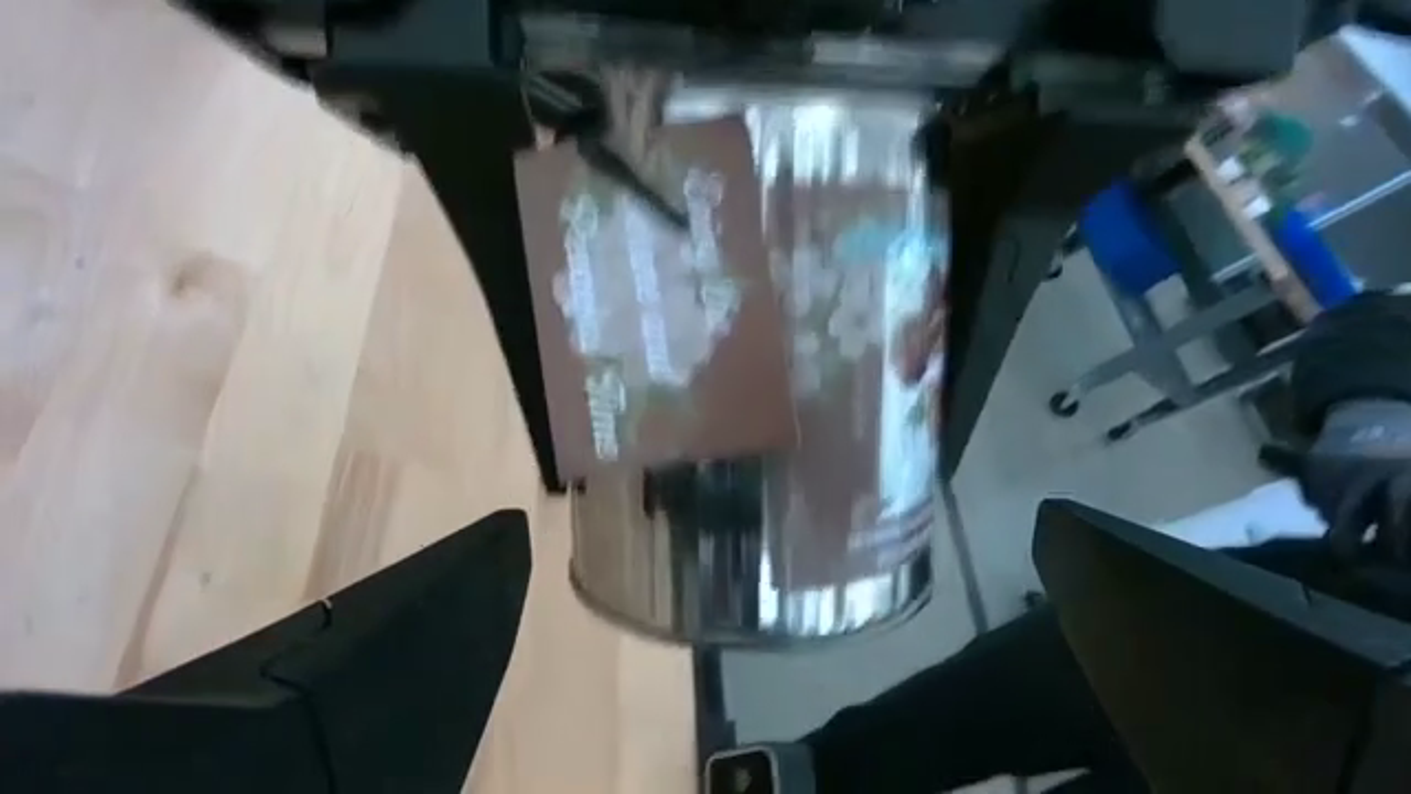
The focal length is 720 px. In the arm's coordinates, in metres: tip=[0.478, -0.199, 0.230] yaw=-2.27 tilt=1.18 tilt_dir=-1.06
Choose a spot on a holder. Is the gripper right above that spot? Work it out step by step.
Holder: at (763, 384)
Going straight down, the gripper lands at: (730, 556)
Offset right in the image ≈ -0.010 m, ignoring height (the point only appears right of the landing spot because of the viewpoint)
Offset up in the image ≈ 0.018 m
Image right, in the arm's axes = (cos(yaw), sin(yaw)) = (cos(-2.27), sin(-2.27)) = (-0.644, -0.765)
Image up, in the arm's axes = (-sin(yaw), cos(yaw)) = (0.765, -0.644)
Move = offset right × image right + offset up × image up = -0.010 × (-0.644, -0.765) + 0.018 × (0.765, -0.644) = (0.020, -0.004) m
New position = tip + move = (0.478, -0.199) + (0.020, -0.004) = (0.498, -0.203) m
Length of the move = √(0.020² + (-0.004)²) = 0.02040 m
Lined up (within 0.02 m)? 0.02040 ≥ 0.02, so no
